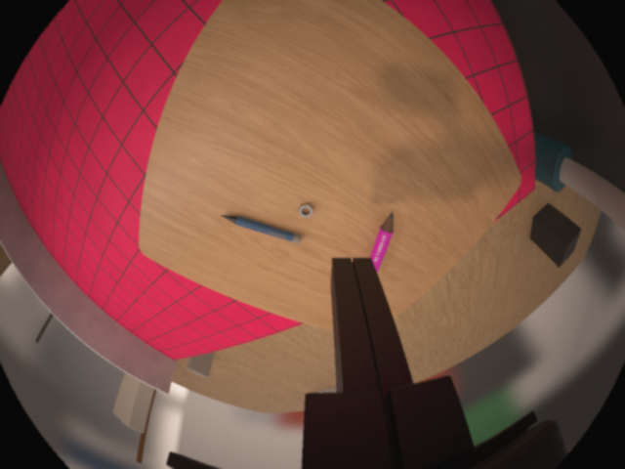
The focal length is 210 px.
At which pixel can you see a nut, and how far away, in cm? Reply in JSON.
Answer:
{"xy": [306, 213], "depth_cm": 20.7}

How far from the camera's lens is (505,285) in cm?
147.6

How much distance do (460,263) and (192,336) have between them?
153.8 centimetres

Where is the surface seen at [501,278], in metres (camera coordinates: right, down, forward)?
(1.804, 0.424, 1.393)

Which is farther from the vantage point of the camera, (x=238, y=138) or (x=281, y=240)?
(x=281, y=240)

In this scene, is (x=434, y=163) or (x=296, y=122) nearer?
(x=296, y=122)

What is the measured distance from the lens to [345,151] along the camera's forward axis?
0.177 meters

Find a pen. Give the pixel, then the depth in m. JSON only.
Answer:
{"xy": [264, 228], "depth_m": 0.207}

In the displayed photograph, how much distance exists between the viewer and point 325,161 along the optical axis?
18.2cm

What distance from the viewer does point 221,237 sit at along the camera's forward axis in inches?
8.69

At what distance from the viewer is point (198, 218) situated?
0.205 m

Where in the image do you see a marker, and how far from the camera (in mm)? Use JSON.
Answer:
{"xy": [382, 241], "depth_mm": 216}

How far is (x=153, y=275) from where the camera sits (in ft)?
0.830

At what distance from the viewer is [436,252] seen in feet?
0.820

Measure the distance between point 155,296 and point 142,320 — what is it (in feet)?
0.487

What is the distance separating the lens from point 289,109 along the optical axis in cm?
15.4

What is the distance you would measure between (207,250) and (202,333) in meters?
0.228

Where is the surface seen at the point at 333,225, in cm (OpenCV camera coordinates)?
(2.2, -1.0, 21.9)

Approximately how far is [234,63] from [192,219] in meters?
0.164

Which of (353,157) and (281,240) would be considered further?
(281,240)
